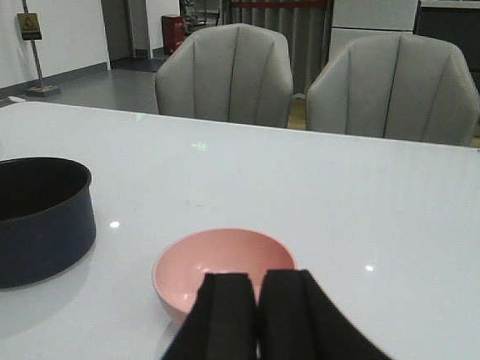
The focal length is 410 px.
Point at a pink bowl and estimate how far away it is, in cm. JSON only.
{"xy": [221, 250], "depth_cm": 43.8}
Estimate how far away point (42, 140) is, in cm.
85.0
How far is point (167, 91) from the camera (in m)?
1.390
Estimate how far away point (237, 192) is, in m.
0.653
